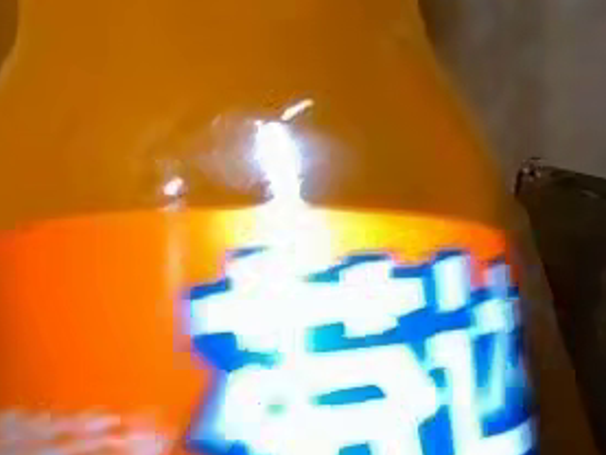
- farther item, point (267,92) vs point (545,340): point (545,340)
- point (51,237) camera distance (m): 0.08
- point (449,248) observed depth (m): 0.08
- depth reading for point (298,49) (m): 0.09
